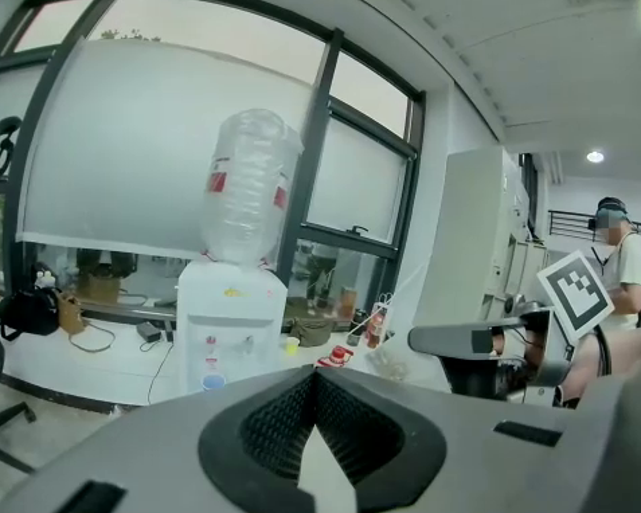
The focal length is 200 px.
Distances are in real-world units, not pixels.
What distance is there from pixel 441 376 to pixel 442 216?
1.44m

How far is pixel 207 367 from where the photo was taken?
525mm

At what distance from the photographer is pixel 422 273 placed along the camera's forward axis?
139.0 centimetres

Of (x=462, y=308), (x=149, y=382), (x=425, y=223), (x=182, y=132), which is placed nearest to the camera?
(x=149, y=382)

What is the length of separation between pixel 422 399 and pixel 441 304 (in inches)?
55.81

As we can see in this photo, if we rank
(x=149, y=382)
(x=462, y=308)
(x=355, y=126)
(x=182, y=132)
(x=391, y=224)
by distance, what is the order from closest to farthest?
(x=149, y=382), (x=182, y=132), (x=462, y=308), (x=355, y=126), (x=391, y=224)

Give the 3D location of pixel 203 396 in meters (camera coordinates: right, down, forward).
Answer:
(-0.045, 0.053, 0.060)

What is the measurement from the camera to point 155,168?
0.83 meters

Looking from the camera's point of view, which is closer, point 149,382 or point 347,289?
point 149,382

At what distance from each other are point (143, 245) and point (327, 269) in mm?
1155

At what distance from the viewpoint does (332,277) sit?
4.868 ft

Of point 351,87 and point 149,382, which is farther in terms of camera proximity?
point 351,87

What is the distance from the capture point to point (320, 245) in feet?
4.49

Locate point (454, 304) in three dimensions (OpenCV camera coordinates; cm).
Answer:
(85.8, 29.1, 114.3)

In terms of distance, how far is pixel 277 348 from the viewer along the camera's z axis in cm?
59.4

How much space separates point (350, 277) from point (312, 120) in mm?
1129

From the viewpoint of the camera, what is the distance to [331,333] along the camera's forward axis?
53.61 inches

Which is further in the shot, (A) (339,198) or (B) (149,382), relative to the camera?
(A) (339,198)

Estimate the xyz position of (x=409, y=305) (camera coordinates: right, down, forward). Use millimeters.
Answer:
(663, 358, 1418)

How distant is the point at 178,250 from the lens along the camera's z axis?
955 mm

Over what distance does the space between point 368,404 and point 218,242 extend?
57.7 centimetres

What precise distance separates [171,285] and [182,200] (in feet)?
1.78

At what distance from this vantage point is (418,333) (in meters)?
0.18
